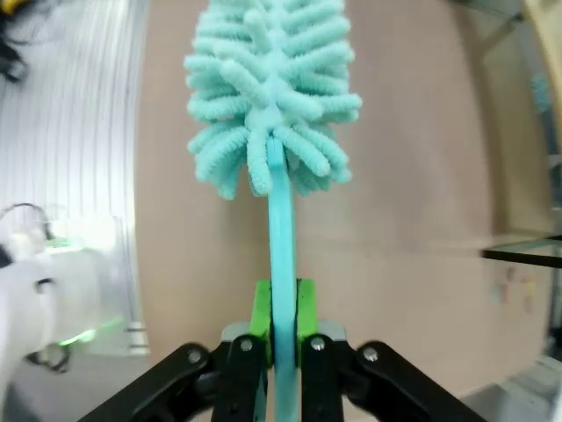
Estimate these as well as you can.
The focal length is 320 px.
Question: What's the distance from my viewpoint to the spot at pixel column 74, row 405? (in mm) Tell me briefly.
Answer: 505 millimetres or so.

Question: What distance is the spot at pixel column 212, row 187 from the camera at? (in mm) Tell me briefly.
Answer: 345 millimetres.

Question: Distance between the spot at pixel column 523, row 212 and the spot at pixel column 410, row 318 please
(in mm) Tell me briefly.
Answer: About 232 millimetres apart.

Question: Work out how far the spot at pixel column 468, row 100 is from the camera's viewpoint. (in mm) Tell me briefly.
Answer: Roughly 362 millimetres.

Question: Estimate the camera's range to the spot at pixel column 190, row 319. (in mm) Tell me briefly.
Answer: It's roughly 339 millimetres from the lens.

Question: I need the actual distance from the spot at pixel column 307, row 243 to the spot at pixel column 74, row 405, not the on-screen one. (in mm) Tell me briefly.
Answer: They're about 640 millimetres apart.

